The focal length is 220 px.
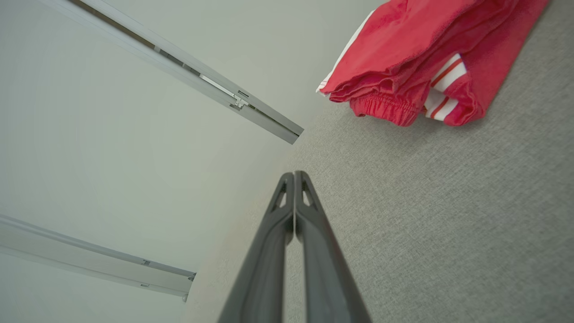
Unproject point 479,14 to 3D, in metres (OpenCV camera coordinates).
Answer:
(0.136, -0.104, 0.150)

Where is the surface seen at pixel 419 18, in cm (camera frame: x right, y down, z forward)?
(10.2, -10.9, 16.6)

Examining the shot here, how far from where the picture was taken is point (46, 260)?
0.89 m

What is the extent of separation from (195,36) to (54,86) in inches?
18.97

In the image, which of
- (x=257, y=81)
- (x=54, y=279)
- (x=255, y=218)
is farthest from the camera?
(x=54, y=279)

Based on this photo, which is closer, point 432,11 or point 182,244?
point 432,11

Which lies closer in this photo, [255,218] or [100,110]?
[255,218]

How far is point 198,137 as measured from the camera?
78.0cm

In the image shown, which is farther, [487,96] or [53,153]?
[53,153]

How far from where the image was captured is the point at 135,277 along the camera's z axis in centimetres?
108.5

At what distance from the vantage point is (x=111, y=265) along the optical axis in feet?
3.48

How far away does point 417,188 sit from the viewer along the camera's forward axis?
0.18 meters

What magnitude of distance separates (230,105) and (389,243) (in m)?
0.66

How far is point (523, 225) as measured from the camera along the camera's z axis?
0.12 m

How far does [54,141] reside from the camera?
0.75 metres

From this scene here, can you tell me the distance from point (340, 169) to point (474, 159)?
14.0cm

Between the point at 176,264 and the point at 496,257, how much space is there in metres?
1.38

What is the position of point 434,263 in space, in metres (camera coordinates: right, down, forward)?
(0.103, 0.072, 0.152)

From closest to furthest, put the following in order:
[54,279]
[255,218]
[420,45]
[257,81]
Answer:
[420,45] → [255,218] → [257,81] → [54,279]

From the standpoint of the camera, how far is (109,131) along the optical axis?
0.74 m

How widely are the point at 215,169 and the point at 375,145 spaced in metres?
0.72

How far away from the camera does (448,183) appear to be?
166 millimetres

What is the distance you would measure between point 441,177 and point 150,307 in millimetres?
1355
